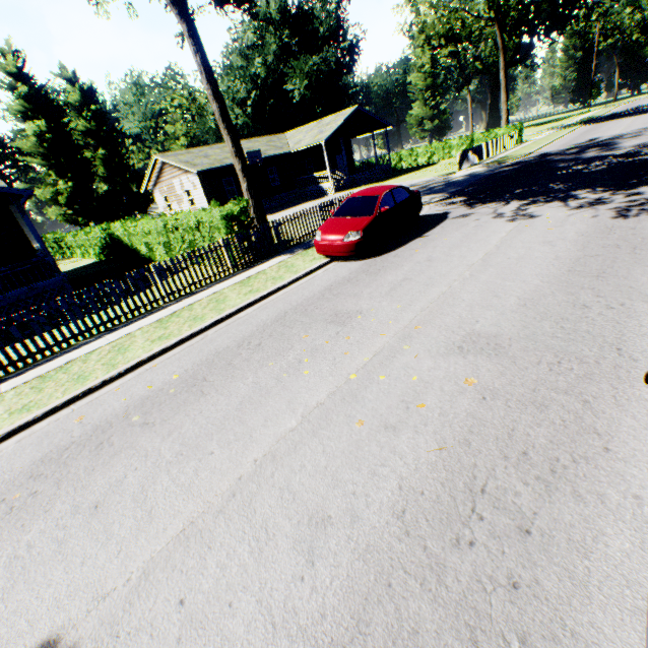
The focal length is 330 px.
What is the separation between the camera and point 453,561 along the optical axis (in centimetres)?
245

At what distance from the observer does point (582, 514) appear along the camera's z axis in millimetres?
2530

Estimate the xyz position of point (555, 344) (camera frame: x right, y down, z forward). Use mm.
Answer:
(3104, 279, 4368)

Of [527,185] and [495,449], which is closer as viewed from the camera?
[495,449]

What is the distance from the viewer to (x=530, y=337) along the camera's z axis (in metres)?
4.62

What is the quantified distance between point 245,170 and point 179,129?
73512 mm

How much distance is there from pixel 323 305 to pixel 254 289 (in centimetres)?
279

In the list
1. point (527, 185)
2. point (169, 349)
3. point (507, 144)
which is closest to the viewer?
point (169, 349)

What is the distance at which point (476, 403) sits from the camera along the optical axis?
3764 mm

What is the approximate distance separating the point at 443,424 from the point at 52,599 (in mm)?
4031

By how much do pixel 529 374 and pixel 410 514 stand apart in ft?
7.75

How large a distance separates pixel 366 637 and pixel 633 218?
33.2 ft

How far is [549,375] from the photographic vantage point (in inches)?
154

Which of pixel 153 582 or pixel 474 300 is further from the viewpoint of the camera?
pixel 474 300

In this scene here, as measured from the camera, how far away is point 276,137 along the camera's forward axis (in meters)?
35.5

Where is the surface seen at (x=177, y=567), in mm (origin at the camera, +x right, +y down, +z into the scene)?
(-1302, 2157, 2883)

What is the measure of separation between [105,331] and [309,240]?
26.8 feet

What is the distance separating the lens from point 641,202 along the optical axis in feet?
28.4

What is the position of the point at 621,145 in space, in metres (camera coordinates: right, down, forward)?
(15.95, -9.57, 17.46)

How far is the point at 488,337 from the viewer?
4.85 m

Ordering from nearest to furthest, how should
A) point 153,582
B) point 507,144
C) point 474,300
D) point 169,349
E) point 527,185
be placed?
point 153,582
point 474,300
point 169,349
point 527,185
point 507,144

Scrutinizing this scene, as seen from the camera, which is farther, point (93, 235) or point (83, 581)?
point (93, 235)

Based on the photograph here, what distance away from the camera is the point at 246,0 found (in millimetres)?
12982
